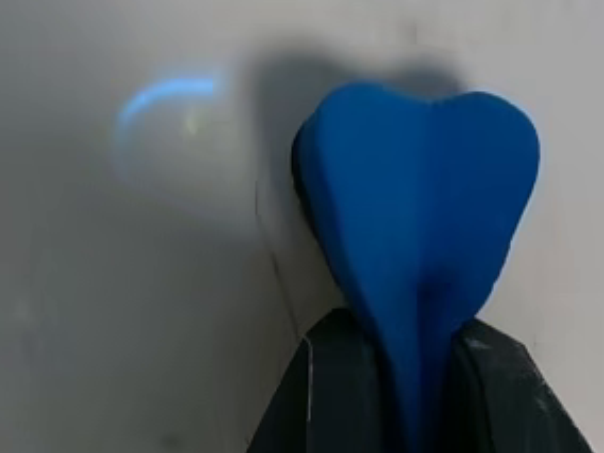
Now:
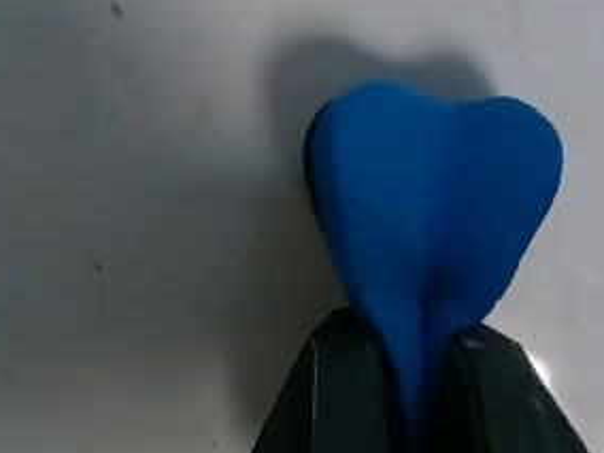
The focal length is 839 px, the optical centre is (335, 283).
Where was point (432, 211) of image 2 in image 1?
moved
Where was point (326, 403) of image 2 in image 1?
on the gripper
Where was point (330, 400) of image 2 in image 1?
on the gripper
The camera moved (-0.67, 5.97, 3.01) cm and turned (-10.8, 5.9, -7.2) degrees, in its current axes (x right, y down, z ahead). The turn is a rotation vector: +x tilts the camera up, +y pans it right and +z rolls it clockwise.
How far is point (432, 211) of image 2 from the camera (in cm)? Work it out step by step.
Same point in image 1: it moved, so can't triangulate
Depth by eye ≈ 11.7 cm
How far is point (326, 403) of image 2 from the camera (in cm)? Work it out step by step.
Same point in image 1: it moves with the camera, so can't triangulate
Depth by eye ≈ 9.7 cm
